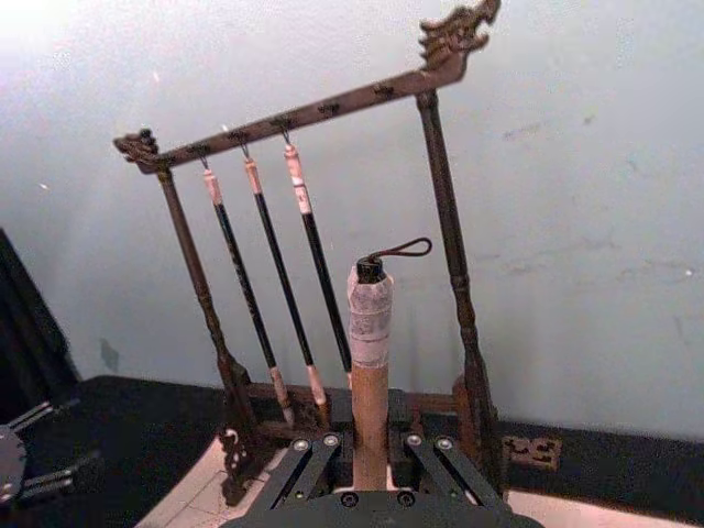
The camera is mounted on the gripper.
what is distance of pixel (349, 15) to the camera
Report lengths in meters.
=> I'd estimate 0.38 meters.
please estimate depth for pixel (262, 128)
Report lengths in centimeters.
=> Close to 32 centimeters.
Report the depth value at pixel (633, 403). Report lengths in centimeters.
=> I'd estimate 39 centimeters.
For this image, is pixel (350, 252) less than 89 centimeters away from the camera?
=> Yes.
